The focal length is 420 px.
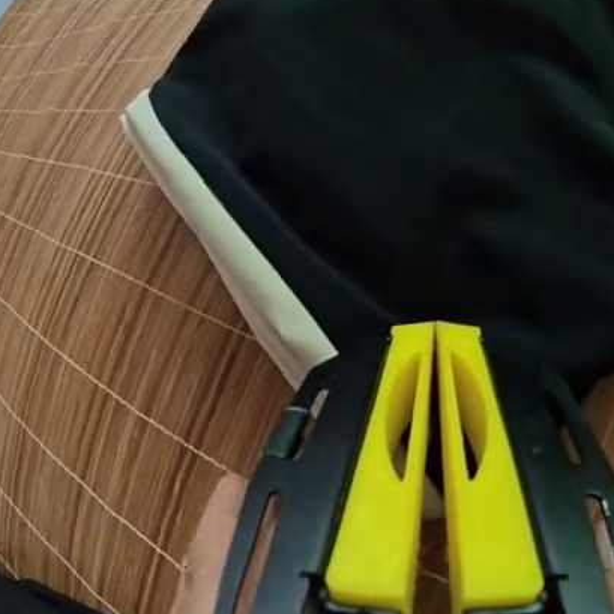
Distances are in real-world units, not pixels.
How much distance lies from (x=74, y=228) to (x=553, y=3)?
0.369m

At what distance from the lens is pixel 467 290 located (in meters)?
0.167

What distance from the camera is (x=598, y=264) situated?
145mm

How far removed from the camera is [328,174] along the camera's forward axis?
0.189 metres

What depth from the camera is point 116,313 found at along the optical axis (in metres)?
0.290

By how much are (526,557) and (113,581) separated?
301mm

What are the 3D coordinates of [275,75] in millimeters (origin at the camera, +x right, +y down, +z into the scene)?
(-22, -118, 206)

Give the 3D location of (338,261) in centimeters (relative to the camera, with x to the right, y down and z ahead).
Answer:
(1.3, -2.0, 18.9)

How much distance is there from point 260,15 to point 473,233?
0.174 m

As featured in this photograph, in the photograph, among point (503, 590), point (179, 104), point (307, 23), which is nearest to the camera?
point (503, 590)

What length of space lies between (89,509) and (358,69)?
1.049 feet

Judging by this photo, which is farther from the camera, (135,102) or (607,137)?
(135,102)

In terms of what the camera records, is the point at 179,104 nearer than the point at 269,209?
No

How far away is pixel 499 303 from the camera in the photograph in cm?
16.1

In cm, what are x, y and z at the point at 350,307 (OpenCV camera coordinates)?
(1.8, 0.0, 18.2)

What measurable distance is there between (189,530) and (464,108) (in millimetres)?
269

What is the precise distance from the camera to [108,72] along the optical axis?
394 millimetres

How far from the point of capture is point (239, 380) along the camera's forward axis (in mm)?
237

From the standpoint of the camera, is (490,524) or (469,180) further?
(469,180)

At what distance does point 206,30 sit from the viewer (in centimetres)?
23.7

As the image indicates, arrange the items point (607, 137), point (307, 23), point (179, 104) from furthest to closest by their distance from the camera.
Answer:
point (179, 104)
point (307, 23)
point (607, 137)

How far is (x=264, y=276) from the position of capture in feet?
0.634

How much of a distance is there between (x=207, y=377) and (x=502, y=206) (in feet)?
0.596
